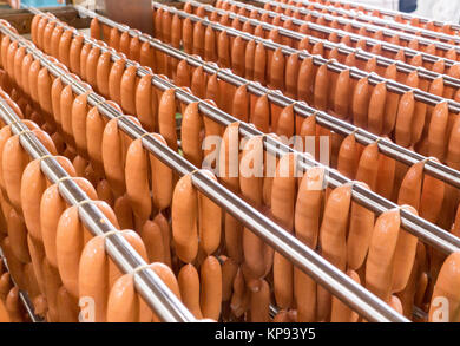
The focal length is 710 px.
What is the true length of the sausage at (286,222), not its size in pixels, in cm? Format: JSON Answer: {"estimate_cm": 13.0}
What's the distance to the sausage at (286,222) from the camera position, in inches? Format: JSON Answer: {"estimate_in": 24.2}
